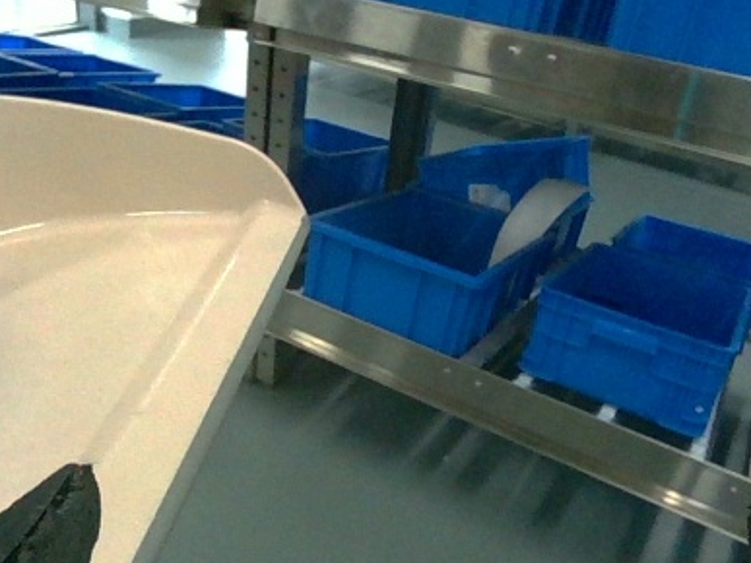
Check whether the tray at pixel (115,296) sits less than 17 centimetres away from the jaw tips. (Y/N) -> N.
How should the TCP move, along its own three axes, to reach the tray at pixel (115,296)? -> Left 9.4 centimetres, down 7.6 centimetres, forward 17.4 centimetres.
